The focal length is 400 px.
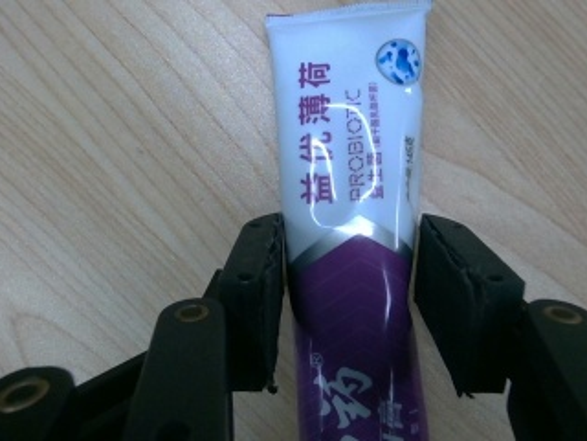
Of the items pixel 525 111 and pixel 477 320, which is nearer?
pixel 477 320

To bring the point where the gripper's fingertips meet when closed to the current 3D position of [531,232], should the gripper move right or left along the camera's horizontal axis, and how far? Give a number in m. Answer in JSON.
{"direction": "right", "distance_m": 0.052}

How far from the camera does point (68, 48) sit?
0.123 metres

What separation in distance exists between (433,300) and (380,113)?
0.046m

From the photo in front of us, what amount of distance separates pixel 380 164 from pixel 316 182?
16 millimetres

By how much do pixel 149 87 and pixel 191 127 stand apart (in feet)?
0.059

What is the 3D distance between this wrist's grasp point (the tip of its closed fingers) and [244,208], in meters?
0.031

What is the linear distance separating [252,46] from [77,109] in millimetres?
55

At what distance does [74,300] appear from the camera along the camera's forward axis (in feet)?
0.388

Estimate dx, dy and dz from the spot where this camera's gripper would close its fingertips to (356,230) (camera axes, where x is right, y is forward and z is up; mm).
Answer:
(-1, -19, 4)

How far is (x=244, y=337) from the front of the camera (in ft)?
0.235

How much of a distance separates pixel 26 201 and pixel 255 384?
0.304 feet

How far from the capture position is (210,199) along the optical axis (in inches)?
4.60

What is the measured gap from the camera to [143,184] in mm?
119

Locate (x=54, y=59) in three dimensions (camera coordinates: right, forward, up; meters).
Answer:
(-0.072, 0.123, 0.048)

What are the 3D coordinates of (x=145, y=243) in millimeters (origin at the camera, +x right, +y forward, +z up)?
(-42, 118, -7)

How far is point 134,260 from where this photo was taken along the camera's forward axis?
11.8 cm

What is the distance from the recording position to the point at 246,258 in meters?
0.075

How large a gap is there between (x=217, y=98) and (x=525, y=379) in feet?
0.336

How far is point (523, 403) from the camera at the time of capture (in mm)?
63

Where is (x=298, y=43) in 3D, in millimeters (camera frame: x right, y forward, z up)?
(1, 103, 46)

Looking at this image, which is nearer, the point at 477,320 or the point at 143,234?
the point at 477,320

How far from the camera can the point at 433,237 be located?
8.3 centimetres

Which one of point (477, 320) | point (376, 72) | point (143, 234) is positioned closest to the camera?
point (477, 320)

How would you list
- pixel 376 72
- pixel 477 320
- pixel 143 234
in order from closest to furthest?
1. pixel 477 320
2. pixel 376 72
3. pixel 143 234

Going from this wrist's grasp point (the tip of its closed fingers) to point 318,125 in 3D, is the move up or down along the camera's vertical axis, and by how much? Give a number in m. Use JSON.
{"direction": "up", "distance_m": 0.030}

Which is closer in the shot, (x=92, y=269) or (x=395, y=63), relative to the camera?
(x=395, y=63)
